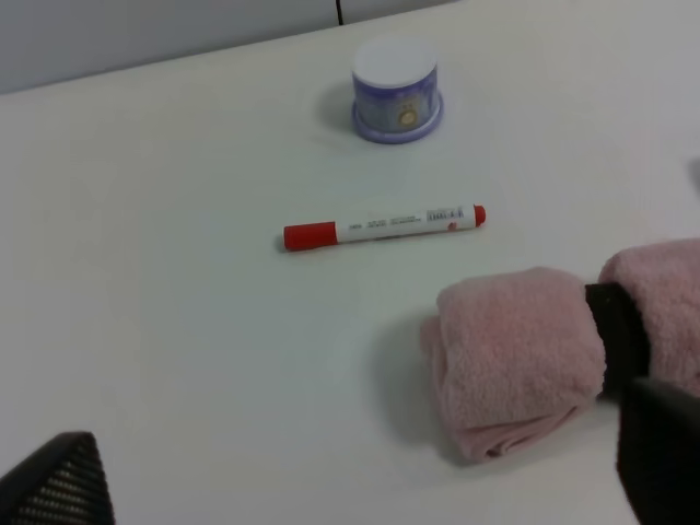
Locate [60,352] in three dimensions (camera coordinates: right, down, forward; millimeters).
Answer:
(-185, 61, 429)

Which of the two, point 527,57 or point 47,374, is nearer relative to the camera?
point 47,374

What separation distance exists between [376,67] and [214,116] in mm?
160

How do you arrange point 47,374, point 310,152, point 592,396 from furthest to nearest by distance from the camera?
point 310,152
point 47,374
point 592,396

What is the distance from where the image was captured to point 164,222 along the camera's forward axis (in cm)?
49.7

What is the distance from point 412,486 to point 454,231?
182 mm

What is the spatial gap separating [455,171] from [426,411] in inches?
7.89

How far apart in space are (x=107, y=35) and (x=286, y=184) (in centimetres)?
23.9

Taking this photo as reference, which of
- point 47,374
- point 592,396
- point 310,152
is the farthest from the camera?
point 310,152

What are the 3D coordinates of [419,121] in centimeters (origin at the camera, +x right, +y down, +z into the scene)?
(5.3, -10.4, 51.0)

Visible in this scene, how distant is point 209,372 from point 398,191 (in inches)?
7.49

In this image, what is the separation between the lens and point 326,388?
39.2cm

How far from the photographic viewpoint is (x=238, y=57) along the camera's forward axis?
63.0 cm

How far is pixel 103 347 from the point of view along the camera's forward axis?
16.85 inches

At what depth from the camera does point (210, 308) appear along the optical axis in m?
0.440

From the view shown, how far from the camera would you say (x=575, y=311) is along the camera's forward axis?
0.336 m

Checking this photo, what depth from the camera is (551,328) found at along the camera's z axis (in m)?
0.331

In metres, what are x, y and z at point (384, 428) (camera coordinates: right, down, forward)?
(0.019, 0.095, 0.372)

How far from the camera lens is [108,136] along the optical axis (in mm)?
573

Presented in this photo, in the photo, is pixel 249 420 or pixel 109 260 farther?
pixel 109 260

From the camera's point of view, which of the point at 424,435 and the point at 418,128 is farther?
the point at 418,128

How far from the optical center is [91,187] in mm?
531

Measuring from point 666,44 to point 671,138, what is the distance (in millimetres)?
127
